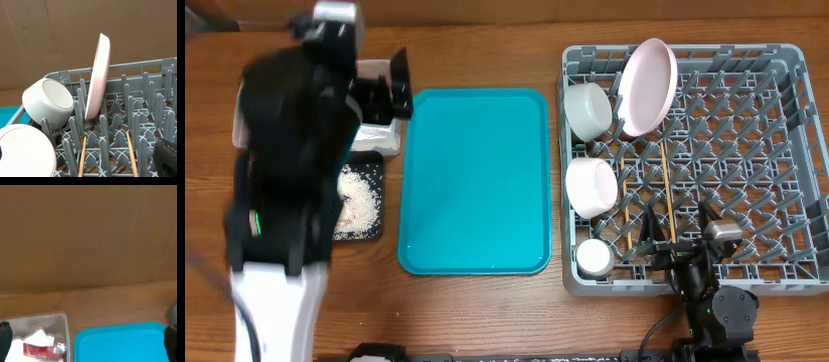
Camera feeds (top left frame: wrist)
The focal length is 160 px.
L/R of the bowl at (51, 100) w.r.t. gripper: Left
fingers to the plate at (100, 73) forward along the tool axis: 7.1 inches
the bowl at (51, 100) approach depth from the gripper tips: 8.1 inches
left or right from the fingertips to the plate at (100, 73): Right
